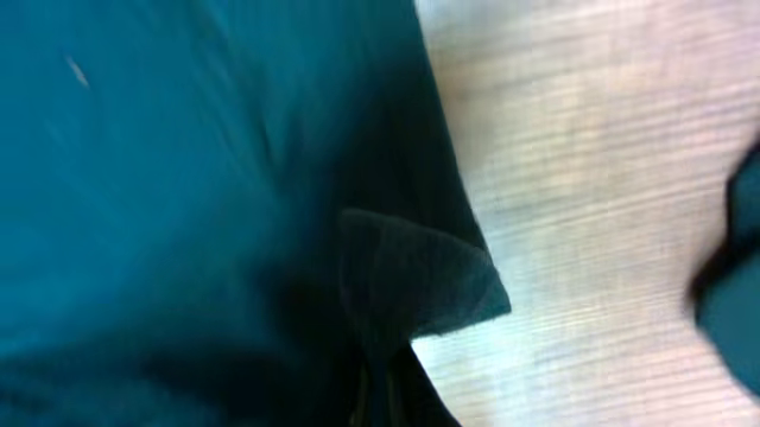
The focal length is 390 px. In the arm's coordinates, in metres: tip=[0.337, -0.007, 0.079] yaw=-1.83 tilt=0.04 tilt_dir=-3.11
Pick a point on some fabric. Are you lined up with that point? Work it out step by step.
Fabric: at (727, 284)
Where the gripper would land: (375, 205)
Error right in the picture ≈ 0.159 m
Error up in the picture ≈ -0.031 m
Picture right, in the arm's axes = (cos(yaw), sin(yaw)) = (cos(-1.83), sin(-1.83)) = (-0.256, -0.967)
Picture up, in the arm's axes = (-sin(yaw), cos(yaw)) = (0.967, -0.256)
Move = error right × picture right + error up × picture up = 0.159 × (-0.256, -0.967) + (-0.031) × (0.967, -0.256) = (-0.071, -0.146) m
Target = tip + move = (0.337, -0.007) + (-0.071, -0.146) = (0.266, -0.153) m
Length of the move = √((-0.071)² + (-0.146)²) = 0.162 m
Lined up (within 0.02 m)? 0.162 ≥ 0.02, so no
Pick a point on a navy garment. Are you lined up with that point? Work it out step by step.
Navy garment: at (241, 242)
Where the gripper would land: (375, 205)
Error right in the picture ≈ -0.061 m
Error up in the picture ≈ -0.017 m
Picture right, in the arm's axes = (cos(yaw), sin(yaw)) = (cos(-1.83), sin(-1.83)) = (-0.256, -0.967)
Picture up, in the arm's axes = (-sin(yaw), cos(yaw)) = (0.967, -0.256)
Move = error right × picture right + error up × picture up = -0.061 × (-0.256, -0.967) + (-0.017) × (0.967, -0.256) = (-0.001, 0.063) m
Target = tip + move = (0.337, -0.007) + (-0.001, 0.063) = (0.336, 0.056) m
Length of the move = √((-0.001)² + 0.063²) = 0.063 m
Lined up (within 0.02 m)? 0.063 ≥ 0.02, so no
